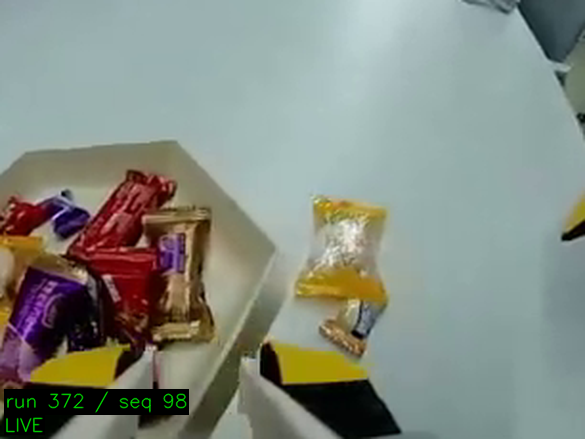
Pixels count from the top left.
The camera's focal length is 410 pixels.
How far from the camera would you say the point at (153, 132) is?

31.2 centimeters

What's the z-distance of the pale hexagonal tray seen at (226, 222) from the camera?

23.1 centimeters

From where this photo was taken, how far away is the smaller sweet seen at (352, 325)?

20.8 centimeters

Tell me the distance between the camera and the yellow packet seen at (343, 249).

23.1 centimeters

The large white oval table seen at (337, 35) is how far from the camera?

46.5 centimeters

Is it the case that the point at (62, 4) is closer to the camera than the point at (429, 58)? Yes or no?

No

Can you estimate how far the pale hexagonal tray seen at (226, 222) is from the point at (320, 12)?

41.5 centimeters

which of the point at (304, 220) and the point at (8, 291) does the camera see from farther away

The point at (304, 220)

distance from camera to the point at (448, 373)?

20.4 centimeters

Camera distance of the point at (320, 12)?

51.6 centimeters

